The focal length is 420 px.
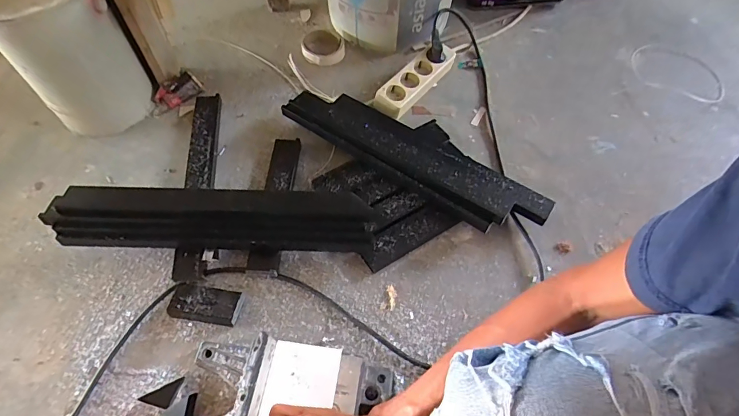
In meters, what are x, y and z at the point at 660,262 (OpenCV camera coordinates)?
(0.203, 0.038, 0.293)

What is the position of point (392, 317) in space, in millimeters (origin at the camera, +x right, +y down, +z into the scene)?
(32, 154, 595)

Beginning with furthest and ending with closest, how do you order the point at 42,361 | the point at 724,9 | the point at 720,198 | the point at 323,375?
the point at 724,9, the point at 42,361, the point at 323,375, the point at 720,198

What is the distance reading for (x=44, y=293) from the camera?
60.6 centimetres

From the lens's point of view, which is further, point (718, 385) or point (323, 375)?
point (323, 375)

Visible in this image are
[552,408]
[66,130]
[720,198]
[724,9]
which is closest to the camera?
[552,408]

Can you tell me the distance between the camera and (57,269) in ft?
2.048

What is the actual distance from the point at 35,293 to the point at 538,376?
0.689m

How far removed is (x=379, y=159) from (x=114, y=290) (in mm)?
443

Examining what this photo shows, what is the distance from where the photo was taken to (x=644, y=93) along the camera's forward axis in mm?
807

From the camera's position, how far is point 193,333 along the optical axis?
1.894 feet

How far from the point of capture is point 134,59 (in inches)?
28.75

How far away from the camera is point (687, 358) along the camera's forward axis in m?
0.230

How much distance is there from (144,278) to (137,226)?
8.3 centimetres

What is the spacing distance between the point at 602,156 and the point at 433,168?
31.6 centimetres

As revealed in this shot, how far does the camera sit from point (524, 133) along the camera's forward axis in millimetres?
771

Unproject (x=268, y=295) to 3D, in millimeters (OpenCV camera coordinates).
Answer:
(-146, 127, 612)

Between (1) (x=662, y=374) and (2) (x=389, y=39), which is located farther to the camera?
(2) (x=389, y=39)

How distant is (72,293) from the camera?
60.6cm

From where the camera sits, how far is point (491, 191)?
0.655 m

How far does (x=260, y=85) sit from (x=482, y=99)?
43.9cm

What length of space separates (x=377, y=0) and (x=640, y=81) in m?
0.535
